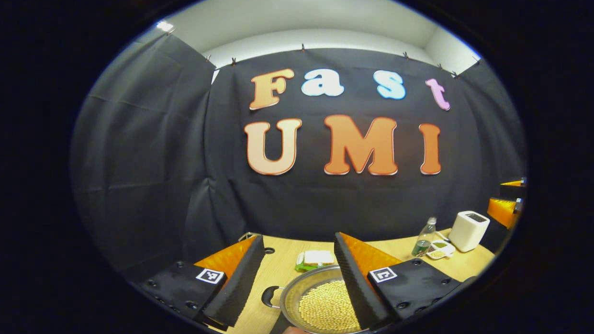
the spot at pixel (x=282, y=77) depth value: 685 mm.
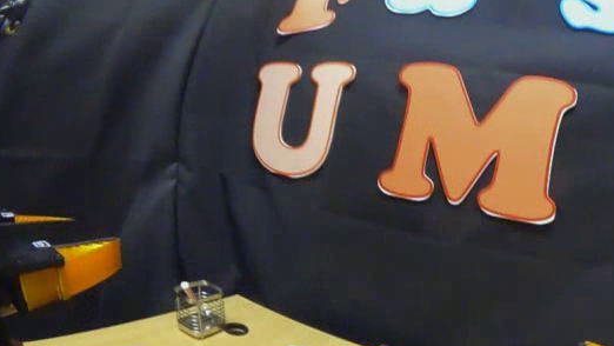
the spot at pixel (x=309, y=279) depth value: 815 mm.
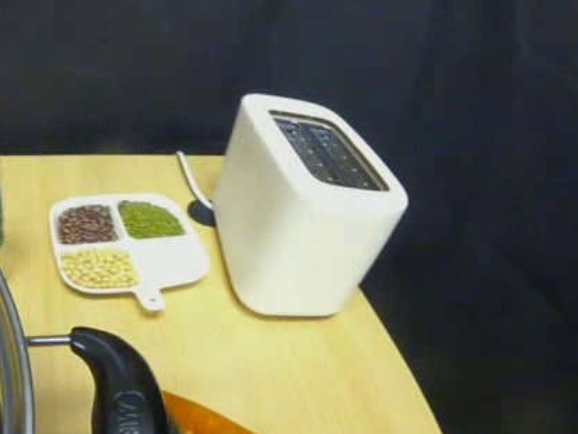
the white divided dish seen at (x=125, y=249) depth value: 414 mm.
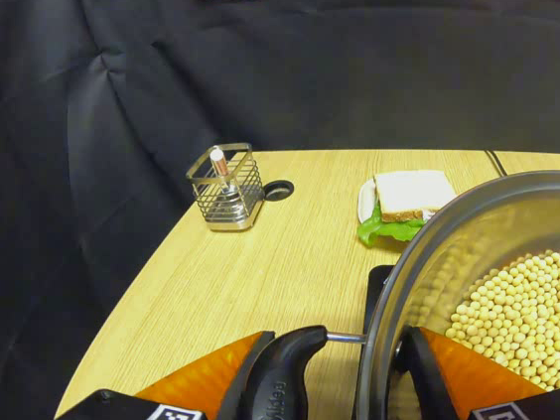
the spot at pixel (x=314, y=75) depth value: 522 mm.
